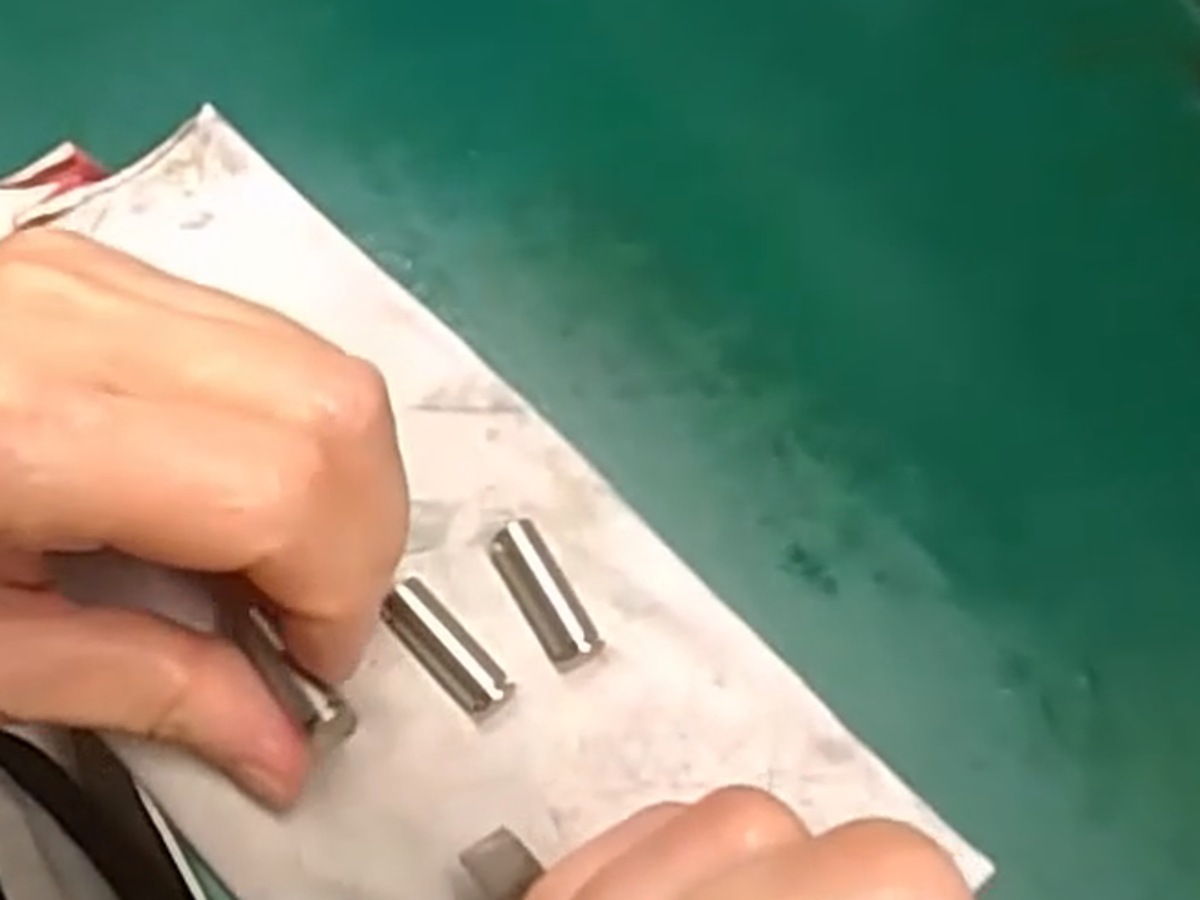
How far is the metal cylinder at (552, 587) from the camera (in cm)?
21.5
